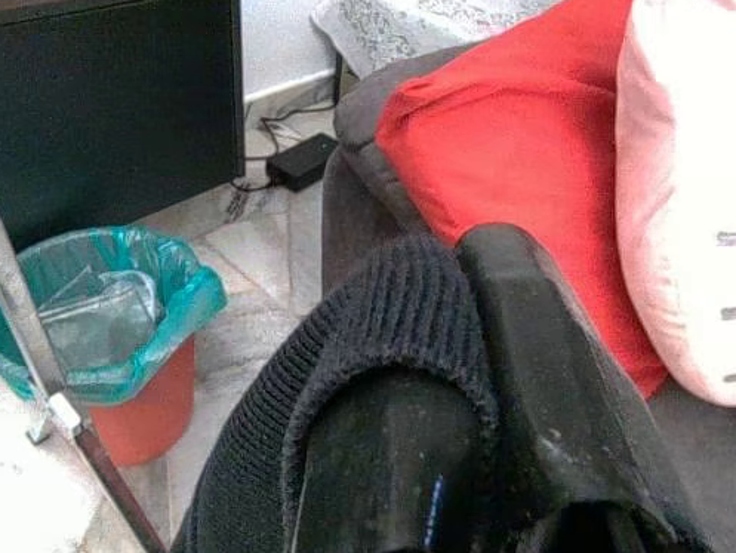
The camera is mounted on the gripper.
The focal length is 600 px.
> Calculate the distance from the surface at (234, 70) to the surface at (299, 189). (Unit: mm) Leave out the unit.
456
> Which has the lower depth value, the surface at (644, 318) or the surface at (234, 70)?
surface at (644, 318)
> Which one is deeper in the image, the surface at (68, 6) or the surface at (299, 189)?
surface at (299, 189)
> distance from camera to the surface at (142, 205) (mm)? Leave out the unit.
864
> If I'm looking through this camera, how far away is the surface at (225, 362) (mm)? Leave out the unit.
964
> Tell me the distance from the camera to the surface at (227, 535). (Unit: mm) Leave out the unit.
100
